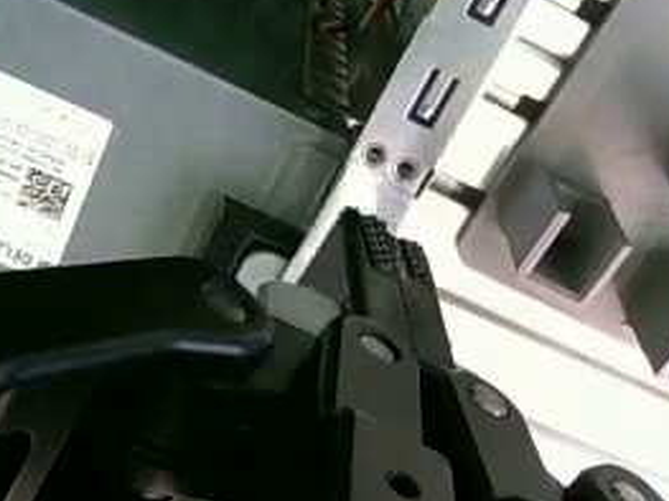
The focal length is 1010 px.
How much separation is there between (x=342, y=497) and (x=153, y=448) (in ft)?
0.10

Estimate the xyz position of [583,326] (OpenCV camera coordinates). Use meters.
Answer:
(0.102, 0.032, 0.418)

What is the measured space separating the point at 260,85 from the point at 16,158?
0.179ft

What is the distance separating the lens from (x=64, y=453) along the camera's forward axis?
4.11 inches

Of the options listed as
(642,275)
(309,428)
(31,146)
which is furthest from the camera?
(642,275)

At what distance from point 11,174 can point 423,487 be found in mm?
151

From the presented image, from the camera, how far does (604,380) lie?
16.95 inches

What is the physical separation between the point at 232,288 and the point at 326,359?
0.046 feet

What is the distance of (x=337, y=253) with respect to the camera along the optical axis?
15.7 cm

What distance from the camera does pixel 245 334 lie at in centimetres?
11.1

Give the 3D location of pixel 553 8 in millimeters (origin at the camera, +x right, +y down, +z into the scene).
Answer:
(75, -83, 361)

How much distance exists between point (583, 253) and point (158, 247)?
193 millimetres

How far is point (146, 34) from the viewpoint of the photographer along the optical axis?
0.686 feet

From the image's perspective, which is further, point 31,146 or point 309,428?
point 31,146

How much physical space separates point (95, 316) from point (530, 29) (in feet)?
0.96

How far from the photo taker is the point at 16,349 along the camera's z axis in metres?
0.09

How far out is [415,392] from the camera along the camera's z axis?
0.376 feet

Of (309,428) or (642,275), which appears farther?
(642,275)

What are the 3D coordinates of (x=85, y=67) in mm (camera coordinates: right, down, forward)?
(-51, -37, 207)

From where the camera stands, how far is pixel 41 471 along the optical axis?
3.88 inches

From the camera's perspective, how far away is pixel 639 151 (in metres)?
0.38

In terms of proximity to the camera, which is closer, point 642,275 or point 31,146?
point 31,146

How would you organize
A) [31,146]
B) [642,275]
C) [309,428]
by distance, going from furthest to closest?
[642,275] → [31,146] → [309,428]
